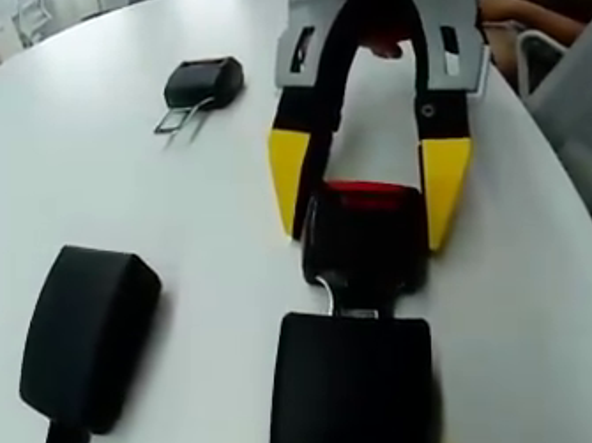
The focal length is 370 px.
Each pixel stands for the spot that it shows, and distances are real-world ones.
From the point at (57, 318) to the point at (186, 94) it is 179 mm.
The depth of the point at (186, 94) is 251 mm.
Measured point to point, the point at (546, 311) and the point at (101, 101) are 373 mm apart.
Of the point at (101, 101) and the point at (546, 311), the more distant from the viewpoint is the point at (101, 101).
Looking at the point at (350, 184) and the point at (76, 124), the camera sits closer to the point at (350, 184).
